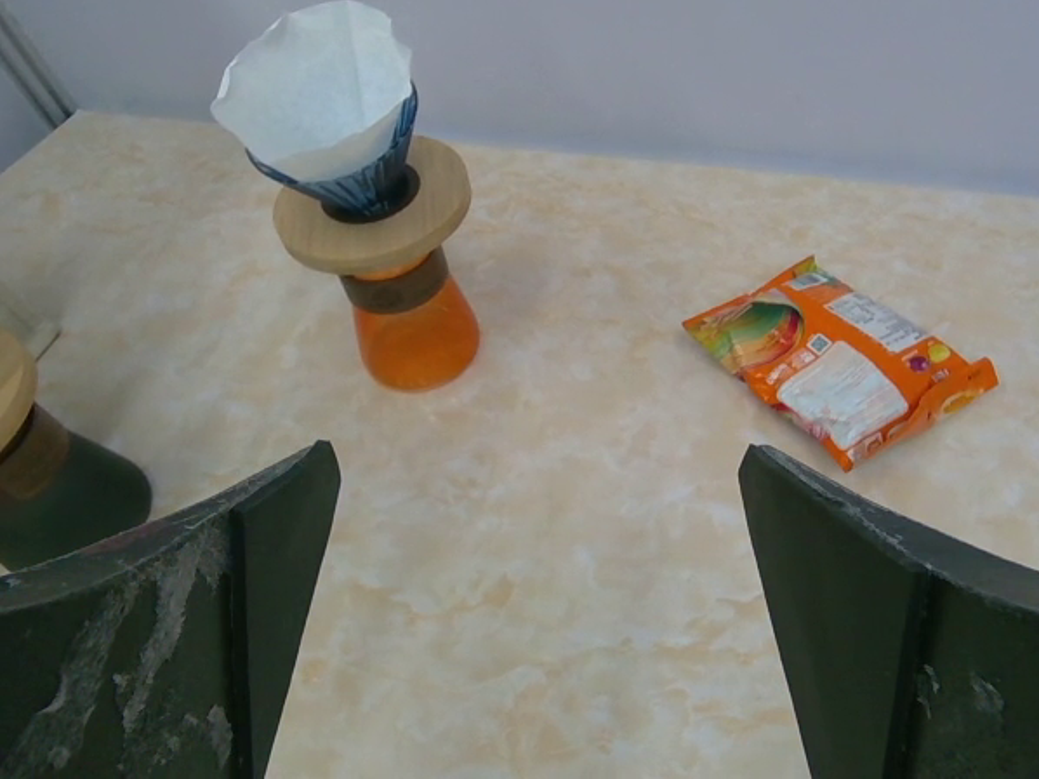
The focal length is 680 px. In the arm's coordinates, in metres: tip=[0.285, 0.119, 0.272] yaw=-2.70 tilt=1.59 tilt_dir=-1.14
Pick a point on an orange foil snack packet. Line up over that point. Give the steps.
Orange foil snack packet: pixel (843, 366)
Going straight down, the gripper lands at: (592, 744)
Gap right in the picture ≈ 0.170 m
Gap up in the picture ≈ 0.201 m
Picture right, in the arm's axes = (cos(yaw), sin(yaw)) = (cos(-2.70), sin(-2.70)) = (-0.904, -0.427)
Picture up, in the arm's axes = (-sin(yaw), cos(yaw)) = (0.427, -0.904)
Move = gap right * picture right + gap up * picture up = 0.170 * (-0.904, -0.427) + 0.201 * (0.427, -0.904) = (-0.068, -0.254) m
New position = tip + move = (0.285, 0.119) + (-0.068, -0.254) = (0.217, -0.135) m
Distance to move = sqrt((-0.068)^2 + (-0.254)^2) = 0.263 m
Lined up before the move (within 0.02 m)? 0.263 >= 0.02, so no
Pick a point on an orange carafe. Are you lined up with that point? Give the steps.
Orange carafe: pixel (414, 348)
Going straight down, the gripper lands at: (592, 744)
Gap right in the picture ≈ -0.109 m
Gap up in the picture ≈ 0.235 m
Picture right, in the arm's axes = (cos(yaw), sin(yaw)) = (cos(-2.70), sin(-2.70)) = (-0.904, -0.427)
Picture up, in the arm's axes = (-sin(yaw), cos(yaw)) = (0.427, -0.904)
Move = gap right * picture right + gap up * picture up = -0.109 * (-0.904, -0.427) + 0.235 * (0.427, -0.904) = (0.199, -0.166) m
New position = tip + move = (0.285, 0.119) + (0.199, -0.166) = (0.484, -0.047) m
Distance to move = sqrt(0.199^2 + (-0.166)^2) = 0.259 m
Lined up (within 0.02 m)? 0.259 >= 0.02, so no
